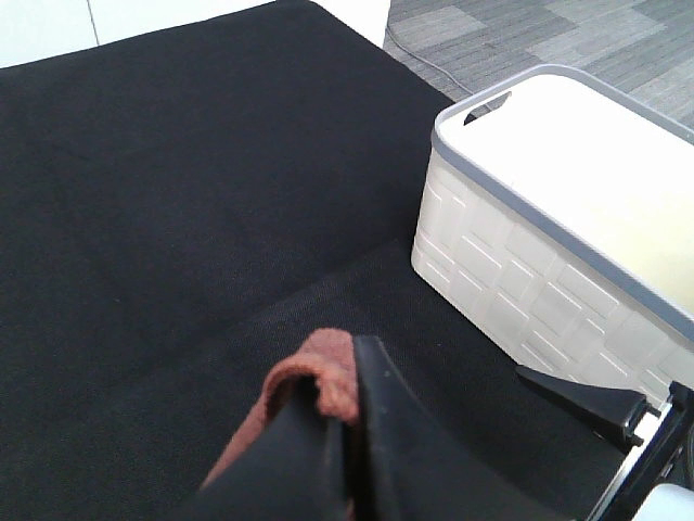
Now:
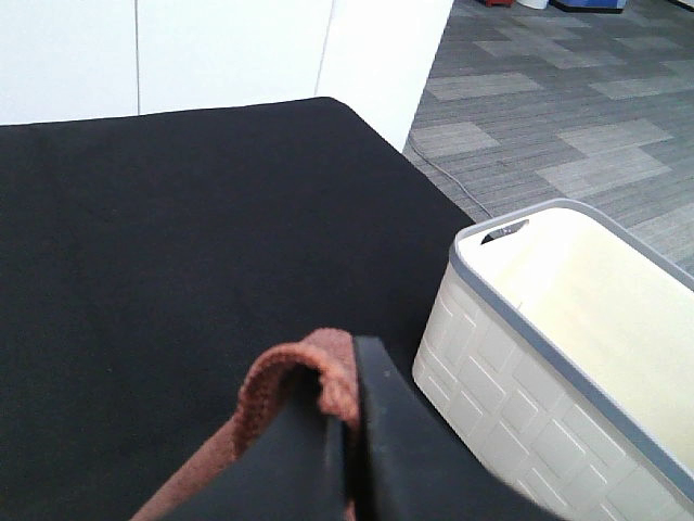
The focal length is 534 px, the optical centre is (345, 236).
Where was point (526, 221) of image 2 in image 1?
[509, 94]
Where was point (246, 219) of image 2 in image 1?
[227, 137]
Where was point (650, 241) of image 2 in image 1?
[648, 105]
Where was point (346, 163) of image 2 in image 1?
[321, 65]
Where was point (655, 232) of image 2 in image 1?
[653, 95]
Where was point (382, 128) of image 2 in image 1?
[356, 25]
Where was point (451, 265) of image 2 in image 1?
[435, 150]
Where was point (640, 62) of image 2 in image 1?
out of view
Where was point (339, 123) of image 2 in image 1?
[309, 23]
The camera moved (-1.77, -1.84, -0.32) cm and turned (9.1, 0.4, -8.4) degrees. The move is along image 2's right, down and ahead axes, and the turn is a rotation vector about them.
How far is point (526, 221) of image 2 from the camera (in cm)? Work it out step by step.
In image 1: (509, 94)
Lens distortion: small
Corrected for the turn = (509, 94) rotated by (-9.1, -0.4, 8.4) degrees = (513, 206)
Shift in y = 206 - 221 = -15 px
Pixels from centre = 206 - 236 = -30 px
Depth = (focal length · move down - pixels from centre · move ahead) / shift = (534 · (-1.84) - (-30) · (-0.32)) / (-15) = (-982.56 - 9.6) / (-15) = -992.16 / (-15) = 66.1 cm
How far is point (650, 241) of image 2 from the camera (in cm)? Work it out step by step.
In image 1: (648, 105)
Lens distortion: small
Corrected for the turn = (648, 105) rotated by (-9.1, -0.4, 8.4) degrees = (647, 236)
Shift in y = 236 - 241 = -5 px, too small to triangulate
Depth by eye ≈ 245.3 cm
